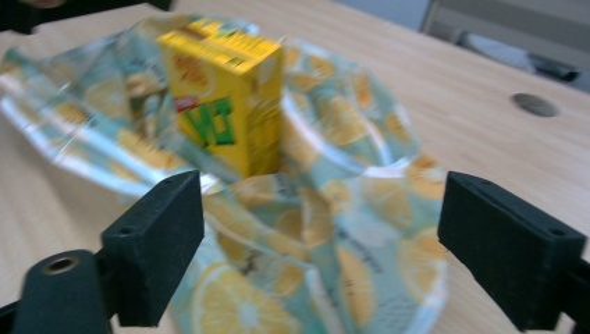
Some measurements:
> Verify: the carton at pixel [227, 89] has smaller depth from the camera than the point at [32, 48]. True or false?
True.
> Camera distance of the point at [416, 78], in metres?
0.381
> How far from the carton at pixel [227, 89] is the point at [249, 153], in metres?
0.047
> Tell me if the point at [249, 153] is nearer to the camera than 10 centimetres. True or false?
False.
